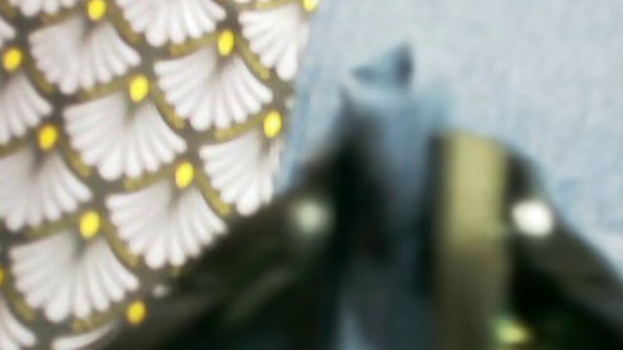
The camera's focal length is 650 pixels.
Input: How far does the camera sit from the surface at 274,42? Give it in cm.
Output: 20.0 centimeters
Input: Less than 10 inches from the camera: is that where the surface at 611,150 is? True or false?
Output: True
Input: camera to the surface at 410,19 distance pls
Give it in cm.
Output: 19.6 centimeters
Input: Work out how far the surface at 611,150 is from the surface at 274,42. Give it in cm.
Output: 10.3 centimeters
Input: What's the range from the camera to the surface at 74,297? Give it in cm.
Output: 18.7 centimeters
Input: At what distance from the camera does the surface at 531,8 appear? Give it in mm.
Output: 191 millimeters
